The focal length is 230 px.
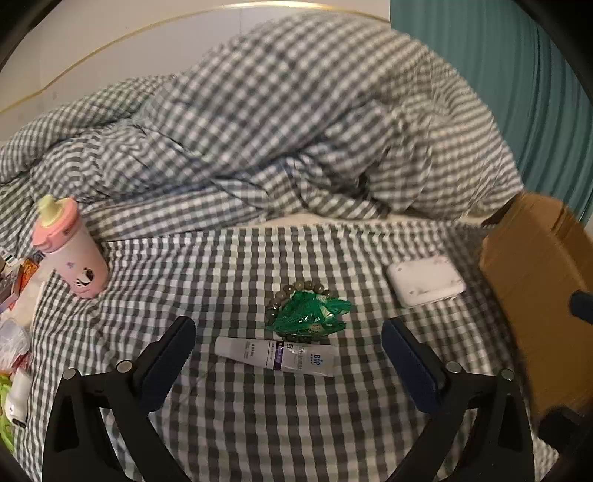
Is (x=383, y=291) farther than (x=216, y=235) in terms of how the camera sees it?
No

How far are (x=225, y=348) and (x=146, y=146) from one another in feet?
0.857

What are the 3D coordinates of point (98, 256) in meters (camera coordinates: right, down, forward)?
(-0.288, 0.003, 0.260)

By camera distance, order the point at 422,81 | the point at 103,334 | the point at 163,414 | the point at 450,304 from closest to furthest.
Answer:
the point at 163,414, the point at 103,334, the point at 450,304, the point at 422,81

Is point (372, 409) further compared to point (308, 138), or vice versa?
point (308, 138)

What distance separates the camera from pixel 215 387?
0.590 feet

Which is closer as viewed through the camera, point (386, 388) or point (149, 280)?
point (386, 388)

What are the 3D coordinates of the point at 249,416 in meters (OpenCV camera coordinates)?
(-0.034, 0.142, 0.161)

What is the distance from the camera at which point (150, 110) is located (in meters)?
0.225

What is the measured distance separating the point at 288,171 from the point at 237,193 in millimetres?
81

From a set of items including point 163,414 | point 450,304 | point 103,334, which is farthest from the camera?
point 450,304

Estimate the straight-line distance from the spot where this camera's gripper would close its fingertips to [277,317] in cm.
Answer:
9.3

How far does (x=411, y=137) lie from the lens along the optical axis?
24.3 cm

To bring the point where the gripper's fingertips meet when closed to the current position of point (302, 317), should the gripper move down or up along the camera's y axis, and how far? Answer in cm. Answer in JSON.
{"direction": "down", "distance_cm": 2.2}

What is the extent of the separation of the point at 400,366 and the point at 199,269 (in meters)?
0.258

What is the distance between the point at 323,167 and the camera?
1.046 ft

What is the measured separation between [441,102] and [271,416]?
0.516 m

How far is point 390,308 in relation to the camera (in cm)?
24.2

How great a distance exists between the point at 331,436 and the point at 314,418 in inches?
0.96

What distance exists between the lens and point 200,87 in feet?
0.660

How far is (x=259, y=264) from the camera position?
0.947 ft

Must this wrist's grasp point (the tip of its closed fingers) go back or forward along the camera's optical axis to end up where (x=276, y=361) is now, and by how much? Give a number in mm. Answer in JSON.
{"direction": "forward", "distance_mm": 66}

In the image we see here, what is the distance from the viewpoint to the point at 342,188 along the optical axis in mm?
345

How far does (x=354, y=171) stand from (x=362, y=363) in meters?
0.246

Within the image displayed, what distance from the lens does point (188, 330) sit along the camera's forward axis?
10.1 centimetres

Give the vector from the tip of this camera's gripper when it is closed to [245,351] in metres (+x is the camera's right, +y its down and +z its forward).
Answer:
(-0.040, 0.058, 0.070)

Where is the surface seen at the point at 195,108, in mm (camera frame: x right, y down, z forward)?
(-112, -177, 219)
